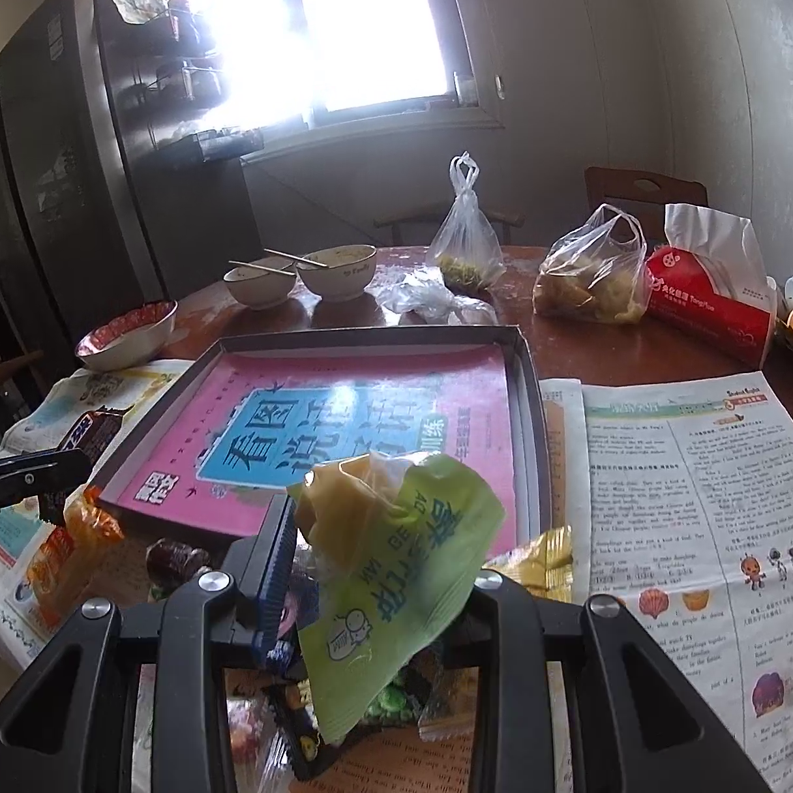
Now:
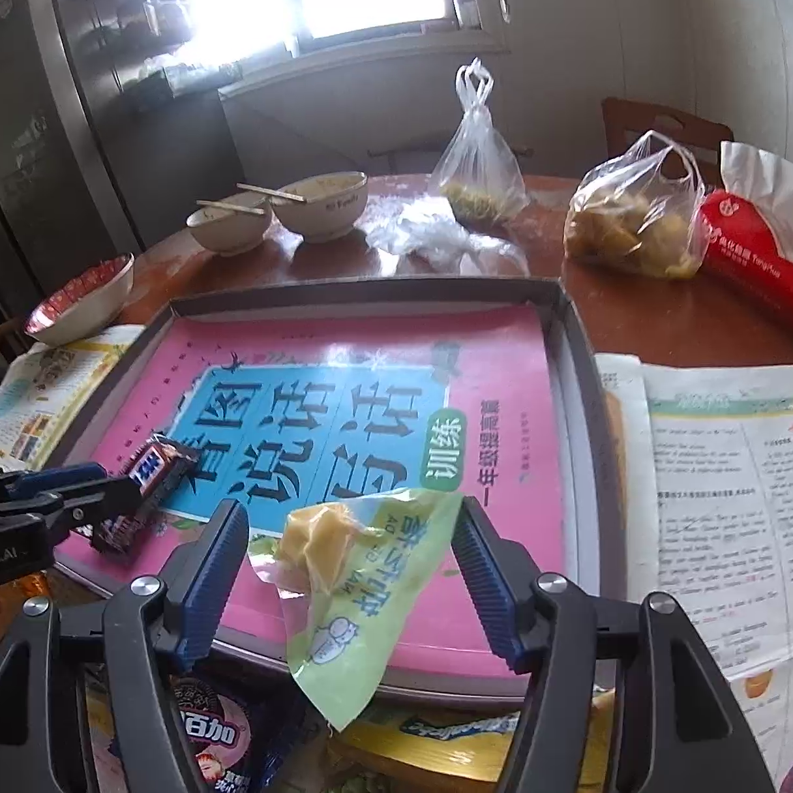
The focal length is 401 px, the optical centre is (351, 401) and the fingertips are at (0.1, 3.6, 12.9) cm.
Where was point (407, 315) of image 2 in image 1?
[407, 355]
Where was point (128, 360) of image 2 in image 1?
[184, 383]
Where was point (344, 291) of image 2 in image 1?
[359, 336]
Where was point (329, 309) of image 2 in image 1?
[347, 349]
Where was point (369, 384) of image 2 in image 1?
[379, 399]
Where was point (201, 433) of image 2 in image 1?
[252, 432]
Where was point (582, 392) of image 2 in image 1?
[529, 402]
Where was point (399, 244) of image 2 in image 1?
[401, 304]
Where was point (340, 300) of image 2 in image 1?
[355, 344]
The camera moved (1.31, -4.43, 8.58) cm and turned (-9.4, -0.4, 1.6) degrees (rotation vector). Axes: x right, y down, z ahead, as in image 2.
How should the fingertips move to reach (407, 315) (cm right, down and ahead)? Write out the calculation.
Same point in image 1: (407, 355)
Lens distortion: small
Without the rotation = (407, 355) rotated by (9.4, 0.4, -1.6) degrees = (409, 285)
Disparity in y = 285 - 315 = -30 px
Pixels from centre = 285 - 401 = -116 px
Depth = (focal length * move down - pixels from centre * move ahead) / disparity = (401 * (-4.43) - (-116) * 8.58) / (-30) = (-1776.43 - (-995.28)) / (-30) = -781.15 / (-30) = 26.0 cm
Right of the camera = (x - centre x) * depth / focal length = (407 - 351) * 26.0 / 401 = 3.6 cm
Down from the camera = (y - centre y) * depth / focal length = (315 - 401) * 26.0 / 401 = -5.6 cm
From the fingertips = (right, down, depth) - fingertips = (3.6, -5.6, 26.0) - (0.1, 3.6, 12.9) = (3.5, -9.2, 13.1) cm
Would the fingertips close on that exact spot? no
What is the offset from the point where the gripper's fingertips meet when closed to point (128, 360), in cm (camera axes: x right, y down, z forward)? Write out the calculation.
Same point in image 1: (184, 383)
Lens distortion: too large to triangulate
Estimated depth: about 27.1 cm
Right of the camera: about -17.0 cm
Down from the camera: about -3.1 cm
From the fingertips = (right, down, depth) - fingertips = (-17.0, -3.1, 27.1) - (0.1, 3.6, 12.9) = (-17.1, -6.7, 14.2) cm
Would the fingertips close on that exact spot? no
